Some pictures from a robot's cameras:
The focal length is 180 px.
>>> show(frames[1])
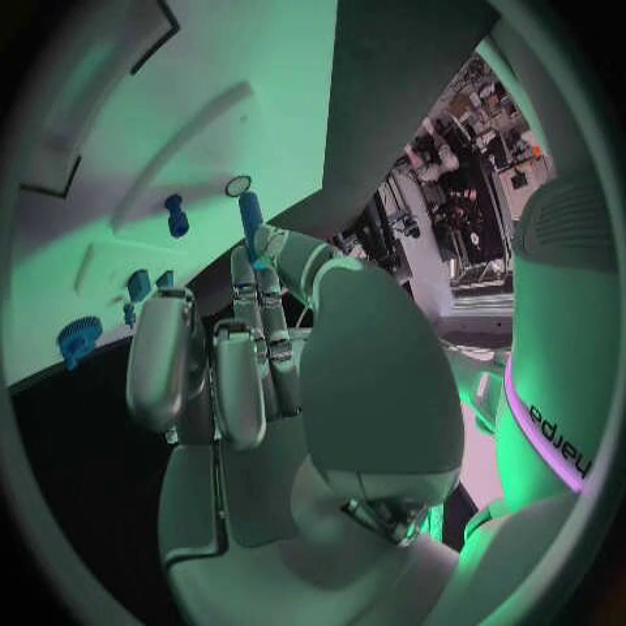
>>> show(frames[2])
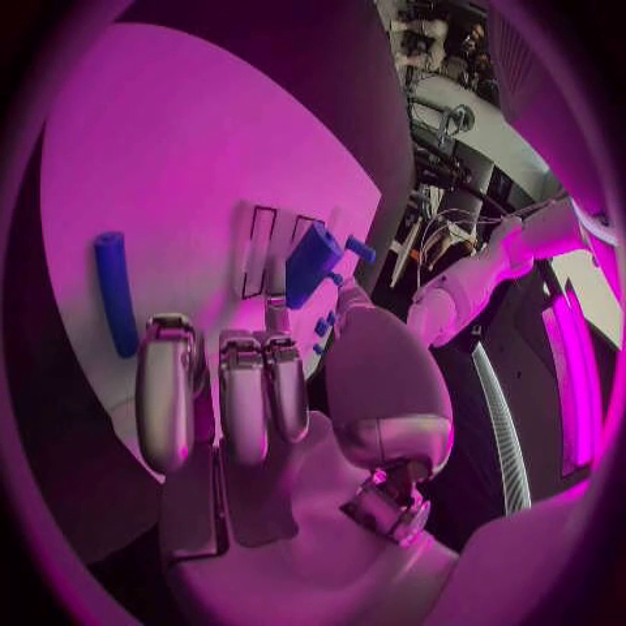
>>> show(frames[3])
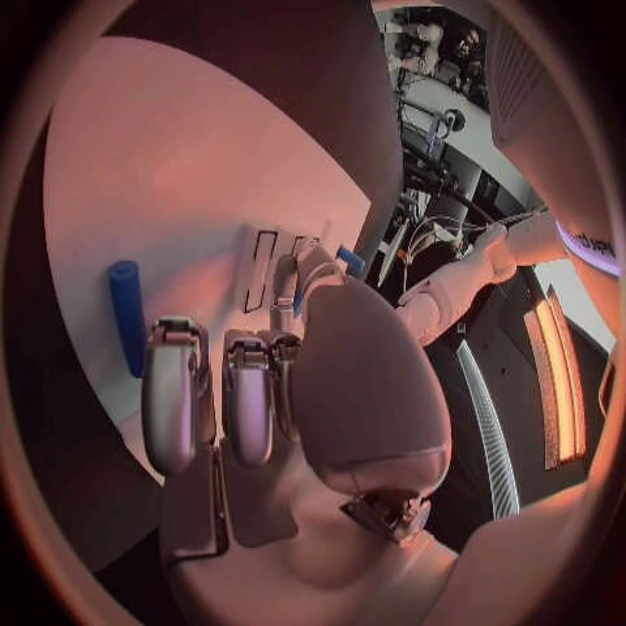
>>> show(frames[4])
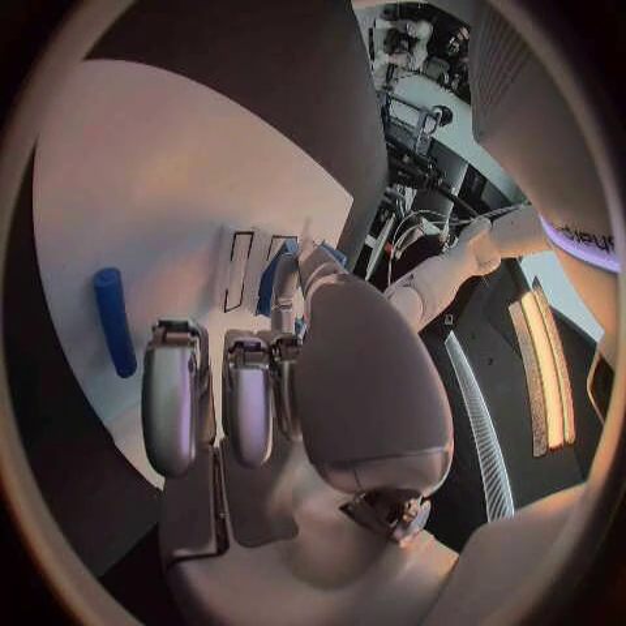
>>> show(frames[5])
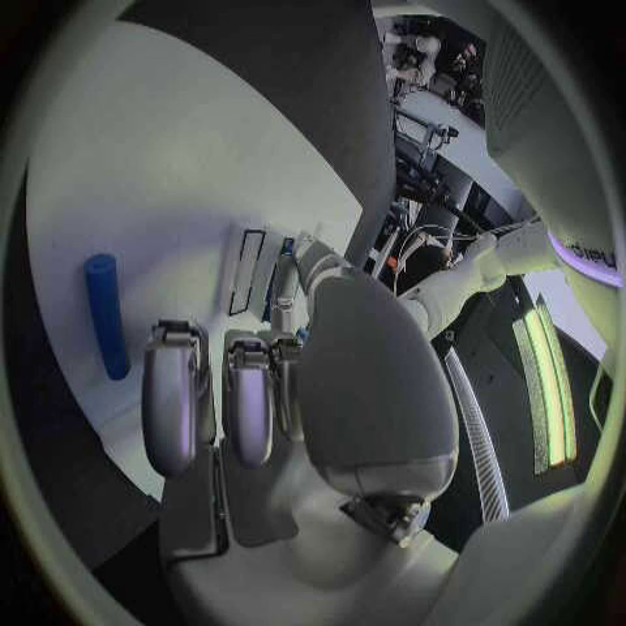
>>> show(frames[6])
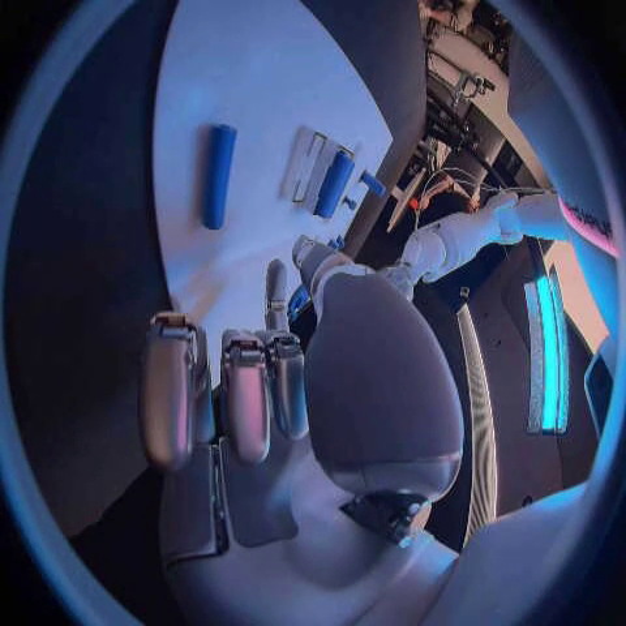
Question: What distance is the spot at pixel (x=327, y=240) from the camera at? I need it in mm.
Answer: 323

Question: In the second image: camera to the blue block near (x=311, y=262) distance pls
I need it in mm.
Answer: 134

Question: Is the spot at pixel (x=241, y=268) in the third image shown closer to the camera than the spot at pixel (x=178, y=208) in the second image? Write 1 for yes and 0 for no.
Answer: 0

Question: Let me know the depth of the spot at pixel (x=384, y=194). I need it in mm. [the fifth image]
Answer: 422

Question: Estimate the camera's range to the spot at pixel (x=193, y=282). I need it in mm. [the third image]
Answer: 95

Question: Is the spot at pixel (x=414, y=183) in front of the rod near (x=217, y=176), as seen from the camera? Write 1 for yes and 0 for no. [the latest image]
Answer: 0

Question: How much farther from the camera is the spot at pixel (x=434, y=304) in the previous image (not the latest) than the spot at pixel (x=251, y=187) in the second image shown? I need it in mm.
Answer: 244

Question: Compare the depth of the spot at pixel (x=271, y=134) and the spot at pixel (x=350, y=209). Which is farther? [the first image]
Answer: spot at pixel (x=350, y=209)

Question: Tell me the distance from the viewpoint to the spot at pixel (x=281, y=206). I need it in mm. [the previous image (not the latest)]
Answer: 134

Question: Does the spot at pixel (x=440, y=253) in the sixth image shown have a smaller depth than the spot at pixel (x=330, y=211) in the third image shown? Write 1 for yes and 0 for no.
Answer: 0

